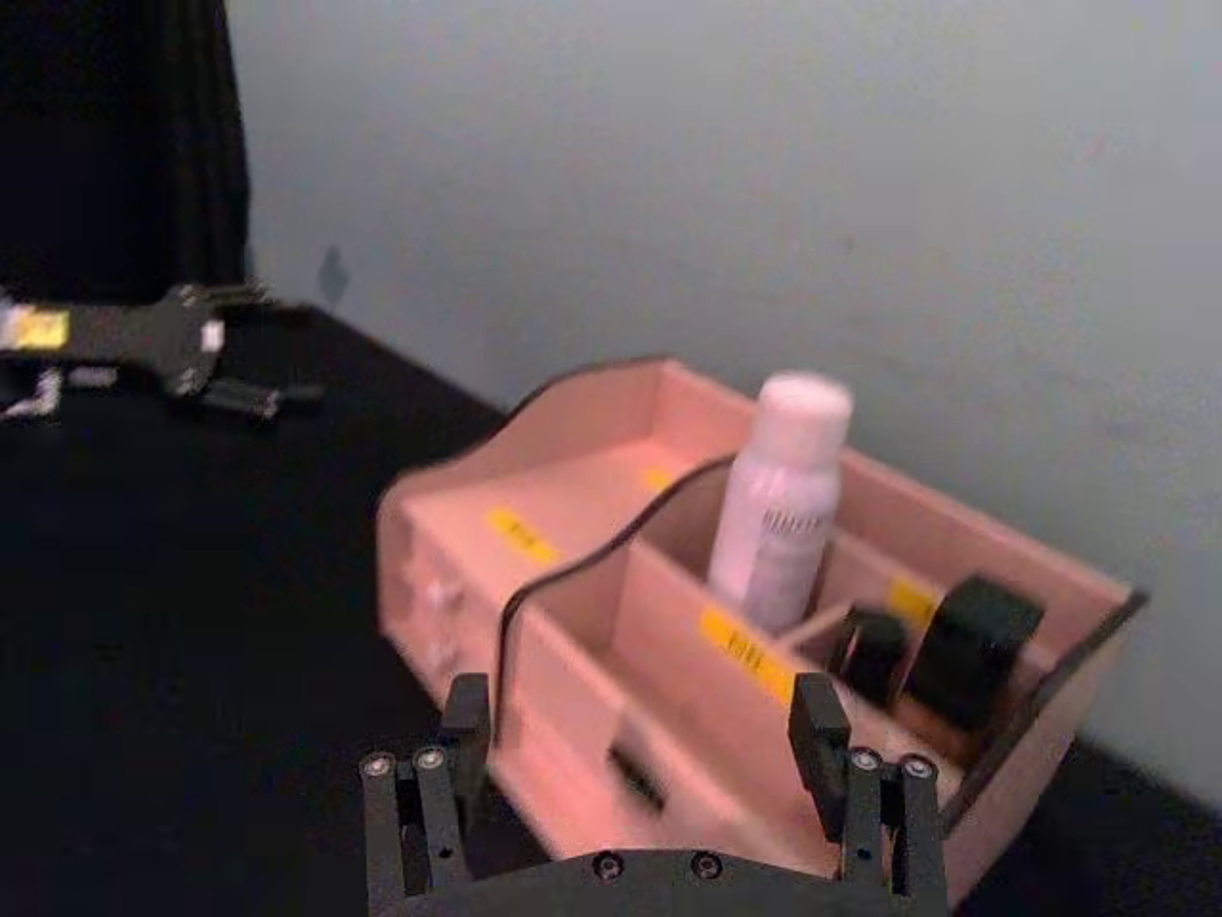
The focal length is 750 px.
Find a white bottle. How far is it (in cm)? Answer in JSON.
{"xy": [781, 501], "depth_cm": 28.4}
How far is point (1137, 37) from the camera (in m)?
0.322
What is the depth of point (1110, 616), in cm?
26.6
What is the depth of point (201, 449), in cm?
56.8
